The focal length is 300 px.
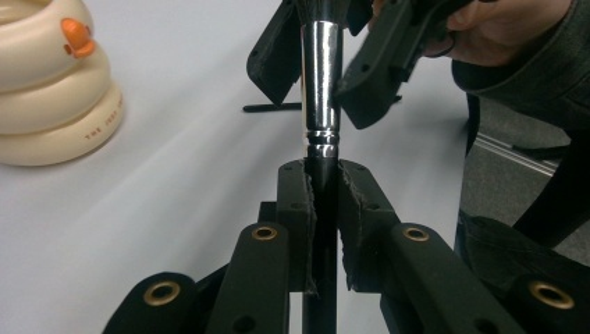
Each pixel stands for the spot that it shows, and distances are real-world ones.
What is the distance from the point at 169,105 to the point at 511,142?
3.996ft

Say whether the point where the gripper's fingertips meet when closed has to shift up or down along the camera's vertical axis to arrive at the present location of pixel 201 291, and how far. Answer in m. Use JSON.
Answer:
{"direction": "down", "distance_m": 0.018}

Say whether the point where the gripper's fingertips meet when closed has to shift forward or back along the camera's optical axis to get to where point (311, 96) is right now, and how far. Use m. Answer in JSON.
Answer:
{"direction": "back", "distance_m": 0.022}

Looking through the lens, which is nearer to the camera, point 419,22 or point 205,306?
point 205,306

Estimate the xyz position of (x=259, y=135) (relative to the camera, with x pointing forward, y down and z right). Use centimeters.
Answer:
(26.7, -2.8, -3.1)

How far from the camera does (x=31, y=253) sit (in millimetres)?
184

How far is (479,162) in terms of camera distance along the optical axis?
101.2cm

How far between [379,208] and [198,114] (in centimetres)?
23.1

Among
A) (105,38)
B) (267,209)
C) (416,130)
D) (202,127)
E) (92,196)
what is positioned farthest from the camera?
(105,38)

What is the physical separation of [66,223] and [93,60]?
111 millimetres

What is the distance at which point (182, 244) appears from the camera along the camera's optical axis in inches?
7.87

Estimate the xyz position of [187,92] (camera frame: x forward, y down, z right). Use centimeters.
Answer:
(28.9, -7.1, -10.3)

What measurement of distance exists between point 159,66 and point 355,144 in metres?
0.213

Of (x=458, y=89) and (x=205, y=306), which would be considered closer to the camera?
(x=205, y=306)

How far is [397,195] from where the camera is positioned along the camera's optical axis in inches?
9.71

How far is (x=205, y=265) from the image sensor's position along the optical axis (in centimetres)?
19.4

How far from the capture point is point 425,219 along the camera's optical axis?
236mm

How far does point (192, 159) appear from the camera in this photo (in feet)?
0.796

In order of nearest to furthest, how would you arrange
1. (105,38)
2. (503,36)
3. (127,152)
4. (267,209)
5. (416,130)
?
1. (267,209)
2. (503,36)
3. (127,152)
4. (416,130)
5. (105,38)

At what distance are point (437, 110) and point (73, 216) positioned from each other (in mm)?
337

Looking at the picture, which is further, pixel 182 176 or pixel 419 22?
pixel 182 176

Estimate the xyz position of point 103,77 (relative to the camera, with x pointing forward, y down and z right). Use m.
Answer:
(0.215, -0.064, -0.137)

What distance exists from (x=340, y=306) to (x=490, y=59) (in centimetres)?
18.7

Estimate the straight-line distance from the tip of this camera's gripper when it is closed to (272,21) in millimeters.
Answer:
74

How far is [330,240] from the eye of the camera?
0.093 metres

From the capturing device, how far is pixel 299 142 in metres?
0.268

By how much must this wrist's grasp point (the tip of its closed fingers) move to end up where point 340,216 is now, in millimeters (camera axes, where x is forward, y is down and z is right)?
(-22, 8, 4)
